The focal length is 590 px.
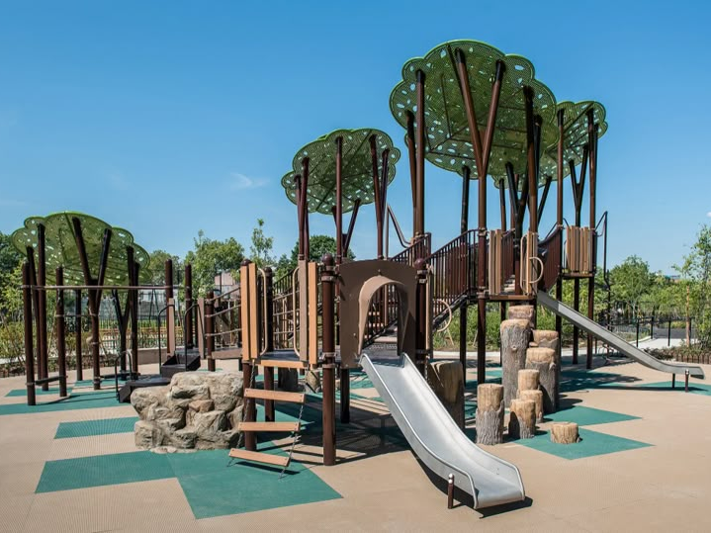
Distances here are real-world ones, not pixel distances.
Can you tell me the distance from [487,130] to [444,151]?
554cm

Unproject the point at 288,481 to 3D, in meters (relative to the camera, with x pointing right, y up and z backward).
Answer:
(-0.76, -2.41, -6.59)

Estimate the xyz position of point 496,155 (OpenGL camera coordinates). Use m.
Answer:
(4.47, 3.50, -18.50)

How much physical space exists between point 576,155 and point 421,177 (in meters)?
9.10

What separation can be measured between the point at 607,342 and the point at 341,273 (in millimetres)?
8355

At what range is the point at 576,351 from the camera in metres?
19.3

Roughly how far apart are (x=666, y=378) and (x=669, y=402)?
172 inches

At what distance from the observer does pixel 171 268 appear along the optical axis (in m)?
13.7

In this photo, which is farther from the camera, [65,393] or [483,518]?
[65,393]

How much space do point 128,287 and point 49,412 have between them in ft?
10.9

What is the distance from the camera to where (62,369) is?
12.9m

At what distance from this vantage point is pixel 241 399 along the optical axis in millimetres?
8364

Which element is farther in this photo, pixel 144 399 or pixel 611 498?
pixel 144 399

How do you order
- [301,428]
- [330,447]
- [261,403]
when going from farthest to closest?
[261,403] → [301,428] → [330,447]

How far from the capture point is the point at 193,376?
827 centimetres

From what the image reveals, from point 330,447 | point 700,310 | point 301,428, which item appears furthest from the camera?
point 700,310

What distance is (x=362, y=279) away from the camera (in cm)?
787

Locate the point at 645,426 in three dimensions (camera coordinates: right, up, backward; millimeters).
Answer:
(4665, -2579, -9425)

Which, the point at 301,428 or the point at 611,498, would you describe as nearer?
the point at 611,498

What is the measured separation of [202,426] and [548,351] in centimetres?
629

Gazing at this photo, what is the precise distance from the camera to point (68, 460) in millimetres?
7674

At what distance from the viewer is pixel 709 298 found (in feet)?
67.7

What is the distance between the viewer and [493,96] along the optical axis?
12305mm
